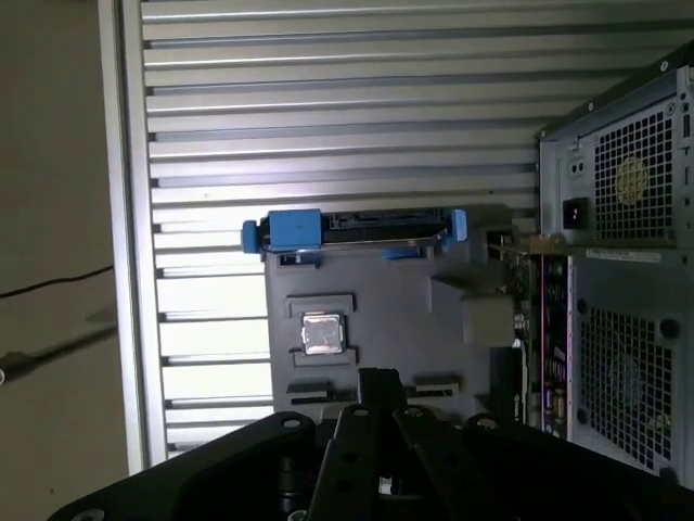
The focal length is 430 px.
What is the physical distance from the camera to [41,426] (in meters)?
1.189

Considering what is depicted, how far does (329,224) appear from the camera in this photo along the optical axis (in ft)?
0.736

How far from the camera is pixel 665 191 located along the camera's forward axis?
0.795 ft

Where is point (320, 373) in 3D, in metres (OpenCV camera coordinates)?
(-0.024, 0.094, 0.371)

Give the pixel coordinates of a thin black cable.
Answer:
[59, 281]

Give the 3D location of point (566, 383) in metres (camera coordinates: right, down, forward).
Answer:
(0.171, 0.092, 0.332)

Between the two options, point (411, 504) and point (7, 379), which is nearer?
point (411, 504)

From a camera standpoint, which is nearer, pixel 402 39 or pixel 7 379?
pixel 402 39

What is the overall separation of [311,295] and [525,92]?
25.6 centimetres

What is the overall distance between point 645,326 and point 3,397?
150.9cm

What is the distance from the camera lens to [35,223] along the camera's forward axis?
1168mm

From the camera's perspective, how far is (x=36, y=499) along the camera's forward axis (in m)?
1.205

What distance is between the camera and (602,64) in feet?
1.211

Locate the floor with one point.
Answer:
[55,130]

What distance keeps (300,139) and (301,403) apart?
8.89 inches

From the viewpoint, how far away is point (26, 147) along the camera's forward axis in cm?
115.9

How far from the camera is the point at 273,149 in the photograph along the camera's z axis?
0.372 metres

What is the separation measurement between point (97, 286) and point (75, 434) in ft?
1.399

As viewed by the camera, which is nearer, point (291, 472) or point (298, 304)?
point (291, 472)
